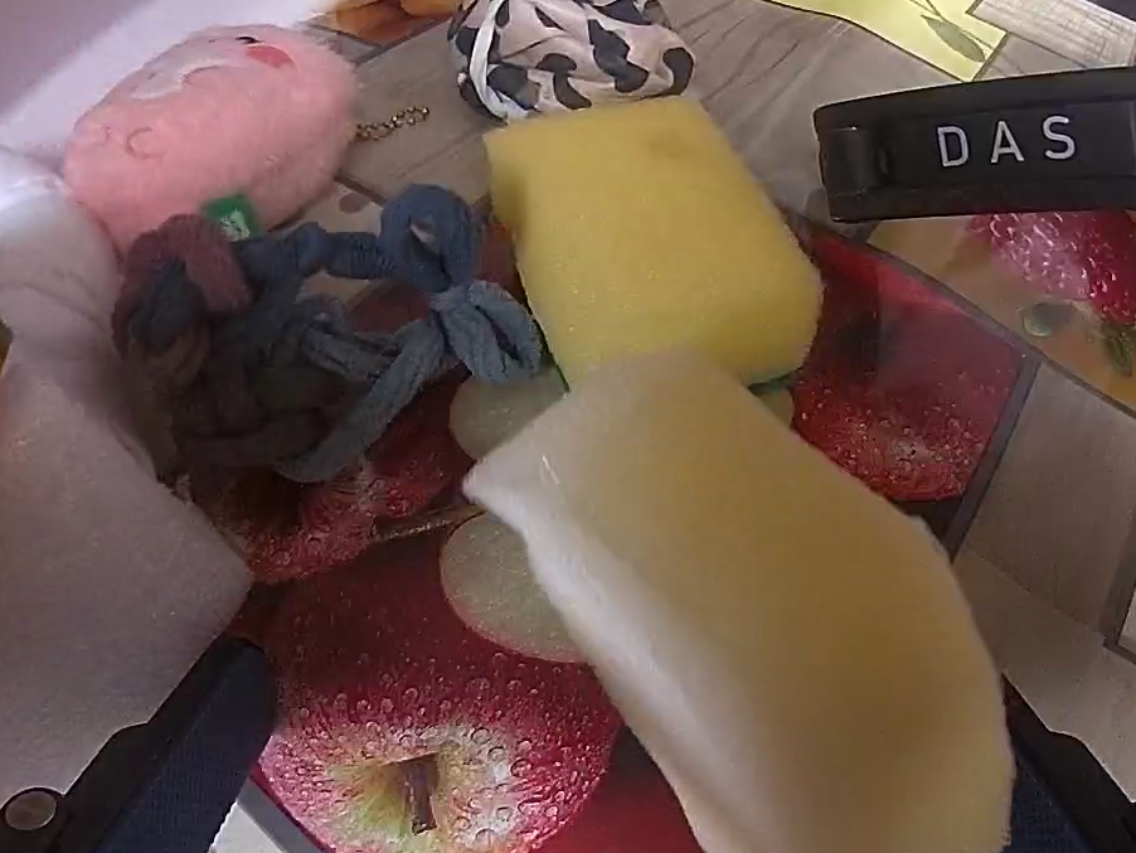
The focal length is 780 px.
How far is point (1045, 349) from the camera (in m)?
0.147
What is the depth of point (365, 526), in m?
0.123
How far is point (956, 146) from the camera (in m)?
0.107
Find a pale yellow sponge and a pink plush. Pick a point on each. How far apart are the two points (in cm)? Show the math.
Pale yellow sponge: at (646, 233), depth ≈ 12.1 cm
Pink plush: at (241, 108), depth ≈ 13.6 cm
Offset in the image plane ≈ 8.7 cm
Depth offset = 13.6 - 12.1 = 1.5 cm
Total distance = √(offset in the image plane² + depth offset²) = √(8.7² + 1.5²) = 8.8 cm
